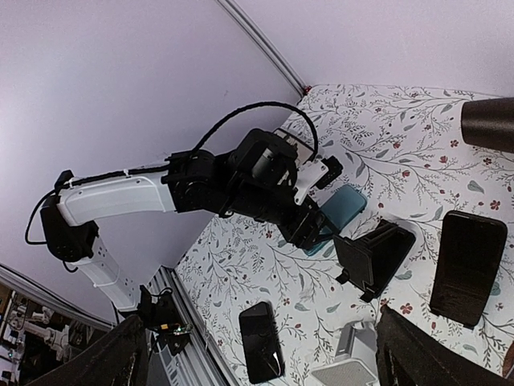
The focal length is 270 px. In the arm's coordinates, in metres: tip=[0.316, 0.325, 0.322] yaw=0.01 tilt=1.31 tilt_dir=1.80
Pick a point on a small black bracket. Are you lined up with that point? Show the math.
Small black bracket: pixel (386, 248)
Going straight down, the gripper lands at: (412, 365)
Gap right in the image ≈ 0.012 m, after correcting for the viewing angle (in raw pixels, the point is left of the landing spot)
Gap up in the image ≈ 0.169 m
Image right, in the arm's axes = (cos(yaw), sin(yaw)) = (cos(0.01), sin(0.01)) = (1.000, 0.010)
Image up, in the arm's axes = (-sin(yaw), cos(yaw)) = (-0.010, 1.000)
Move = gap right · image right + gap up · image up = 0.012 · (1.000, 0.010) + 0.169 · (-0.010, 1.000) = (0.010, 0.169) m
Target = tip + move = (0.316, 0.325) + (0.010, 0.169) = (0.326, 0.494) m
Length of the move = √(0.010² + 0.169²) = 0.169 m
Lined up (within 0.02 m)? 0.169 ≥ 0.02, so no
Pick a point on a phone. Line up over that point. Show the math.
Phone: pixel (263, 355)
Going straight down, the gripper lands at: (412, 365)
Gap right in the image ≈ -0.238 m
Gap up in the image ≈ 0.066 m
Image right, in the arm's axes = (cos(yaw), sin(yaw)) = (cos(0.01), sin(0.01)) = (1.000, 0.010)
Image up, in the arm's axes = (-sin(yaw), cos(yaw)) = (-0.010, 1.000)
Move = gap right · image right + gap up · image up = -0.238 · (1.000, 0.010) + 0.066 · (-0.010, 1.000) = (-0.239, 0.064) m
Target = tip + move = (0.316, 0.325) + (-0.239, 0.064) = (0.077, 0.389) m
Length of the move = √((-0.239)² + 0.064²) = 0.247 m
Lined up to begin with (within 0.02 m)? 0.247 ≥ 0.02, so no
